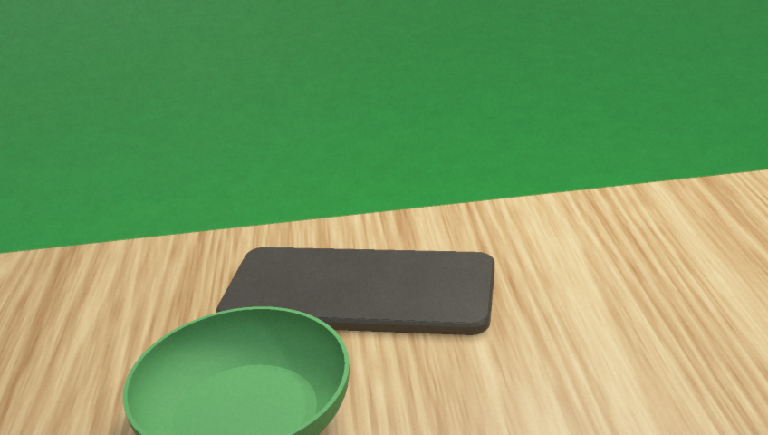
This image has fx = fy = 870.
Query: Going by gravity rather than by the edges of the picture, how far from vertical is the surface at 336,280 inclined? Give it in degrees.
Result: 90°.
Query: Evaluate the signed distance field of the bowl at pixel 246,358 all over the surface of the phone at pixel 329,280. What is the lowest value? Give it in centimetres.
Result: 2.4 cm.
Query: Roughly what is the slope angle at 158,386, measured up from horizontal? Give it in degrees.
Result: 49°.
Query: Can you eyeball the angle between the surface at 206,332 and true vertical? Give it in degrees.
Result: 16°.
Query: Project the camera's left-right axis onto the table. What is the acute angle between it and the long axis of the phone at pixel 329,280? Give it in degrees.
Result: 9°.
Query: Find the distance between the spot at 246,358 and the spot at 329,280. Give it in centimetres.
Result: 7.9 cm.
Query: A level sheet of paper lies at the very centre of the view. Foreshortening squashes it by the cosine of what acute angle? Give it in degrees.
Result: 61°.
